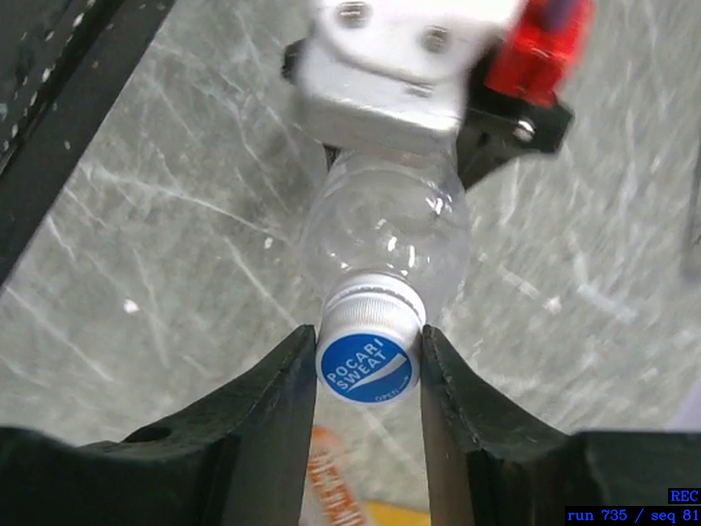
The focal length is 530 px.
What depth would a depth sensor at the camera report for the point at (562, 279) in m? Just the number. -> 0.51
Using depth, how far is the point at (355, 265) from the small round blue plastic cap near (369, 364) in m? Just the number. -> 0.04
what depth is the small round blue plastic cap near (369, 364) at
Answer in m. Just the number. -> 0.14
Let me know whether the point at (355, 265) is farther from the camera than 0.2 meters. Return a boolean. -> false
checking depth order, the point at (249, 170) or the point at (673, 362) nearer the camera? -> point at (249, 170)
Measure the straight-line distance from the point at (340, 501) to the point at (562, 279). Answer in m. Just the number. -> 0.31
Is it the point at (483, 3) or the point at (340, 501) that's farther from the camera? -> point at (340, 501)
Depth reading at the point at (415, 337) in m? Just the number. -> 0.14
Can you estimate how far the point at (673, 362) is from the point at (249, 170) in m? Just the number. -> 0.55
